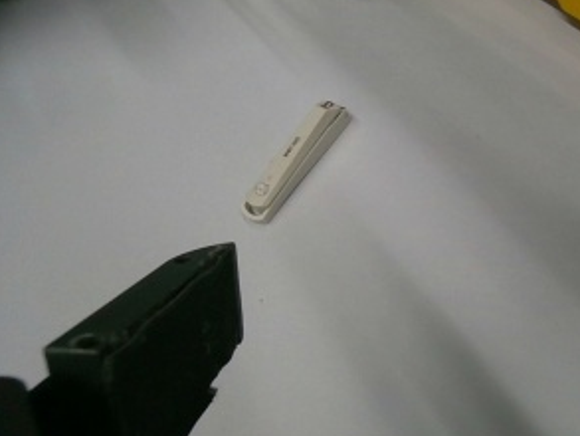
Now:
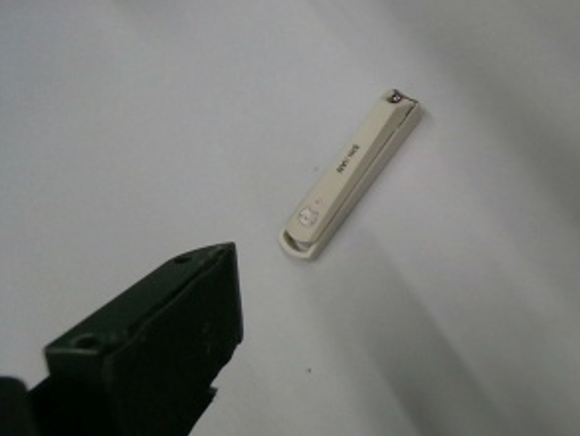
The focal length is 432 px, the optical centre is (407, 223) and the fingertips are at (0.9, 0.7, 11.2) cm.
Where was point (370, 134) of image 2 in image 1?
[308, 129]
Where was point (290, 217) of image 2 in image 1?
[248, 190]
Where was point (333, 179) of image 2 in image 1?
[281, 161]
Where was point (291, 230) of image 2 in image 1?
[250, 200]
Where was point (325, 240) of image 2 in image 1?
[276, 207]
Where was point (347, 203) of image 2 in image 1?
[292, 178]
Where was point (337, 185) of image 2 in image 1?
[284, 165]
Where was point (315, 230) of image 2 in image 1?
[267, 198]
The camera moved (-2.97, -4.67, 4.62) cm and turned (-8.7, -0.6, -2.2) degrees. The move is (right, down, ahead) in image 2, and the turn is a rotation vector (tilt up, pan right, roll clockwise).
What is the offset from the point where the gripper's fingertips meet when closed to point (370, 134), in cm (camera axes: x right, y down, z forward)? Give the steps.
In image 1: (308, 129)
Lens distortion: small
With the camera's turn undone = (308, 129) rotated by (8.7, 0.6, 2.2) degrees = (313, 54)
Disparity in y = 54 - 134 = -80 px
Pixels from centre = 54 - 223 = -169 px
Depth = (focal length * move down - pixels from centre * move ahead) / disparity = (432 * (-4.67) - (-169) * 4.62) / (-80) = (-2017.44 - (-780.78)) / (-80) = -1236.66 / (-80) = 15.5 cm
Right of the camera = (x - centre x) * depth / focal length = (370 - 407) * 15.5 / 432 = -1.3 cm
Down from the camera = (y - centre y) * depth / focal length = (134 - 223) * 15.5 / 432 = -3.2 cm
From the fingertips = (right, down, depth) - fingertips = (-1.3, -3.2, 15.5) - (0.9, 0.7, 11.2) = (-2.2, -3.9, 4.3) cm
Is that point where the fingertips would close? no
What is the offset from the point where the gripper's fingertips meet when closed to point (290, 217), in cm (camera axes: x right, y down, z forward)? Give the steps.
In image 1: (248, 190)
Lens distortion: small
With the camera's turn undone = (248, 190) rotated by (8.7, 0.6, 2.2) degrees = (252, 117)
Disparity in y = 117 - 217 = -100 px
Pixels from centre = 117 - 223 = -106 px
Depth = (focal length * move down - pixels from centre * move ahead) / disparity = (432 * (-4.67) - (-106) * 4.62) / (-100) = (-2017.44 - (-489.72)) / (-100) = -1527.72 / (-100) = 15.3 cm
Right of the camera = (x - centre x) * depth / focal length = (290 - 407) * 15.3 / 432 = -4.1 cm
Down from the camera = (y - centre y) * depth / focal length = (217 - 223) * 15.3 / 432 = -0.2 cm
From the fingertips = (right, down, depth) - fingertips = (-4.1, -0.2, 15.3) - (0.9, 0.7, 11.2) = (-5.0, -0.9, 4.1) cm
Is that point where the fingertips would close? no
